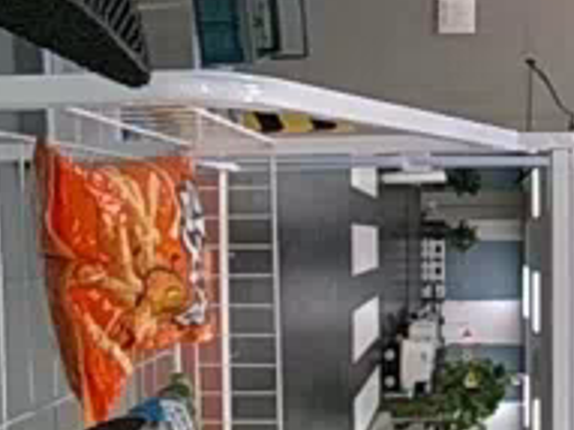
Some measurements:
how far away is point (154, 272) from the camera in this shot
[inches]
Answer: 17.3 in
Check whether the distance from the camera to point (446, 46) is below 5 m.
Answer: Yes
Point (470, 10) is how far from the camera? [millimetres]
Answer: 2135 mm
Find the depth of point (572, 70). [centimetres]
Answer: 205.1 cm
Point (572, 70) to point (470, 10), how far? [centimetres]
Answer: 39.6 cm
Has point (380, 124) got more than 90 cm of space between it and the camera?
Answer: No
